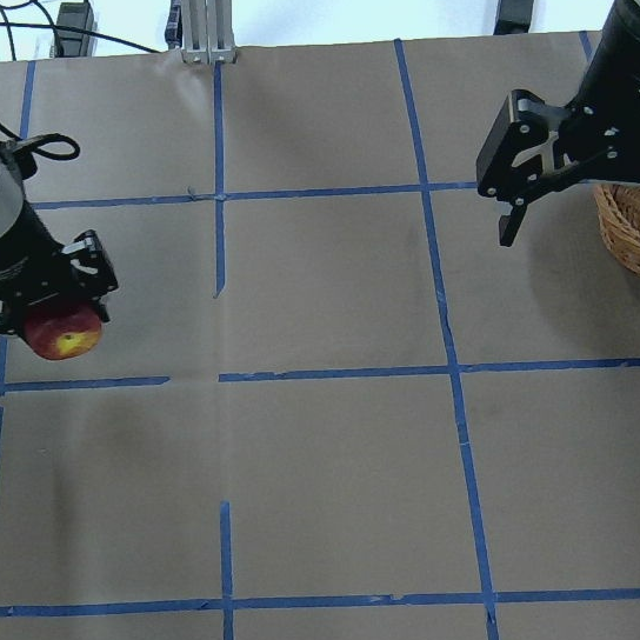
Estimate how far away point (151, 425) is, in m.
0.865
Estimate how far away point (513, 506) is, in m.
0.810
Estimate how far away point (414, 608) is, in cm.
77.5
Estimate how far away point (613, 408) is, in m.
0.844
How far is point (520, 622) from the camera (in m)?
0.765
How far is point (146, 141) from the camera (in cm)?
102.8
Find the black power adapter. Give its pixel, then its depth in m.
(517, 0), 1.155 m
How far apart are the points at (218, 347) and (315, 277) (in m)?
0.141
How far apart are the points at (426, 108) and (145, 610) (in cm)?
69.4
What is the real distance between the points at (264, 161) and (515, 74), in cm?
34.6
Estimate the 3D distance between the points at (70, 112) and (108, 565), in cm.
58.4
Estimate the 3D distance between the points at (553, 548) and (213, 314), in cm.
42.1
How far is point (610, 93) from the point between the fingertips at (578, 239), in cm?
13.4
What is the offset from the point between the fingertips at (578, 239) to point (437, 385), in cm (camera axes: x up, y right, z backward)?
-9.2, 0.2, -33.2
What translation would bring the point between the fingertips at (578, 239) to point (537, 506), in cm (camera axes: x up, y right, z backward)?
-21.2, 8.4, -27.4
